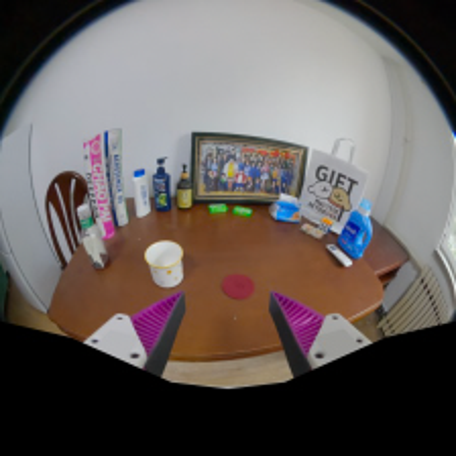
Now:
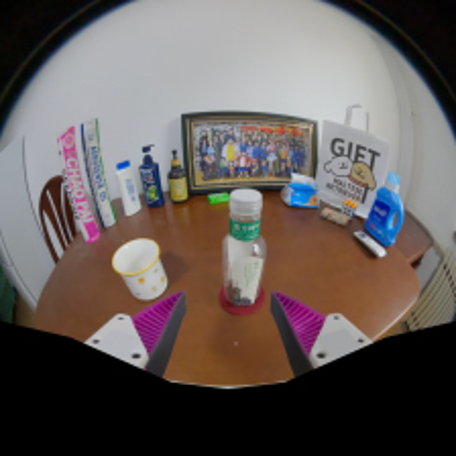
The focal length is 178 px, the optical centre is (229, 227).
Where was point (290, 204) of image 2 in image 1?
[275, 218]
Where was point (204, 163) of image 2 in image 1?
[207, 177]
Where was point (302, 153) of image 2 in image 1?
[291, 174]
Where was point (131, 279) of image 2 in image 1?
[160, 271]
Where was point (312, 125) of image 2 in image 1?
[303, 150]
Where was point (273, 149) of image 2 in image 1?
[267, 170]
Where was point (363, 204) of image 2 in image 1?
[338, 222]
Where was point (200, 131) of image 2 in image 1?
[207, 149]
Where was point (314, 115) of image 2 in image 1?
[306, 140]
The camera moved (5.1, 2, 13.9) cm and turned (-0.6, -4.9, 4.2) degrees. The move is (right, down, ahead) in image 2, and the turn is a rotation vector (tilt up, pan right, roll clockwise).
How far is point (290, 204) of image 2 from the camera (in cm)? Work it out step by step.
Same point in image 1: (275, 218)
Lens distortion: small
Corrected for the turn = (275, 218) rotated by (0.6, 4.9, -4.2) degrees = (291, 212)
Parallax in y = 212 - 204 = 8 px, too small to triangulate
Estimated depth: about 62.6 cm
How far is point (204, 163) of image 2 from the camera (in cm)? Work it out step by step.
Same point in image 1: (207, 177)
Lens distortion: small
Corrected for the turn = (207, 177) rotated by (0.6, 4.9, -4.2) degrees = (219, 177)
Parallax in x = 219 - 204 = 15 px
Pixels from centre = 219 - 229 = -10 px
Depth = (focal length * move right - pixels from centre * move ahead) / parallax = (178 * 5.1 - (-10) * 13.9) / 15 = (907.8 - (-139)) / 15 = 1046.8 / 15 = 69.8 cm
